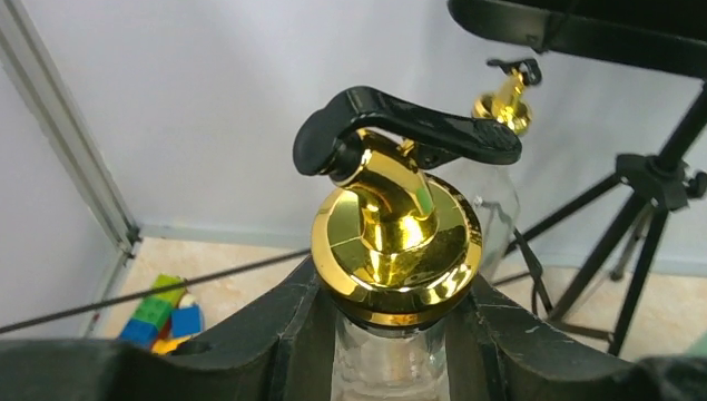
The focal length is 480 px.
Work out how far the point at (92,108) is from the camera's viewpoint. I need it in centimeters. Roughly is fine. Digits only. 58
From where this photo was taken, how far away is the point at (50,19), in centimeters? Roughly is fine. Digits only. 50
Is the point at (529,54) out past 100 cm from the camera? nope
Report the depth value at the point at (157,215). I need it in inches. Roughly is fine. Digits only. 28
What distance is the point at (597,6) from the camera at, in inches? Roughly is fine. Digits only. 11
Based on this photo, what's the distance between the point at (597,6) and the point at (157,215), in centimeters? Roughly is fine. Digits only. 63
